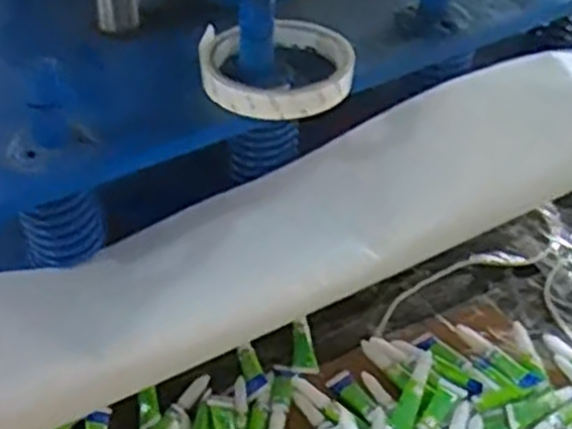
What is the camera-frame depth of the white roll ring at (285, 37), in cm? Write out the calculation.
Opposite edges: (199, 66), (355, 66)
True size across the view: about 9.3 cm
Size in pixels = 355 - 199 = 156 px
Focal length: about 790 px
Depth = focal length * true size / size in pixels = 790 * 9.3 / 156 = 47.1 cm
